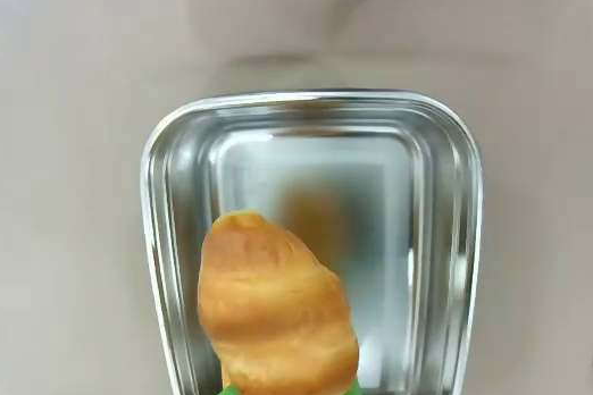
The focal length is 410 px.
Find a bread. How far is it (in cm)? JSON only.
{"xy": [274, 308], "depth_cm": 10.7}
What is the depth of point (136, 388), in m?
0.253
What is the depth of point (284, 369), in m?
0.107
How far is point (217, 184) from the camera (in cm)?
19.5
